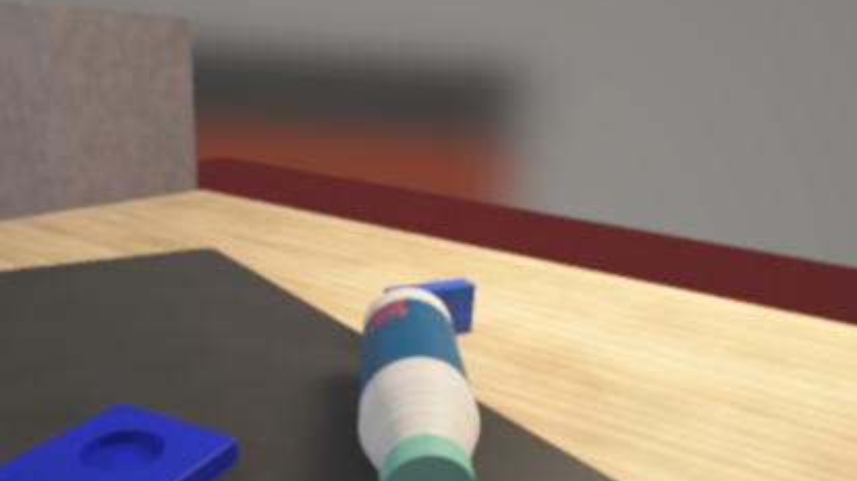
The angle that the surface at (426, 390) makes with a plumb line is 72 deg.
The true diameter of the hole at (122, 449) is 3 cm.
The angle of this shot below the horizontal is 14 deg.
